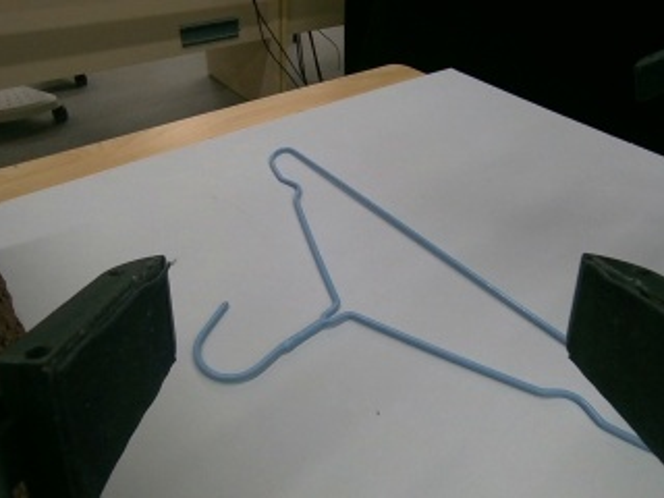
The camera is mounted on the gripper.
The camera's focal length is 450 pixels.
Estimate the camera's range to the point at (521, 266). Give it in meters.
Its depth is about 0.358 meters.
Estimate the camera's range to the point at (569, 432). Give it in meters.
Its depth is about 0.255 meters.
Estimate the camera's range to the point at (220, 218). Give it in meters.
Its depth is about 0.378 meters.
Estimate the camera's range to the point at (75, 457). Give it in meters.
Its depth is about 0.061 meters.
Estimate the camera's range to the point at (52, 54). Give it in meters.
Its depth is about 1.211 meters.
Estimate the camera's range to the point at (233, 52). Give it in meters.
Its depth is about 1.808 meters.
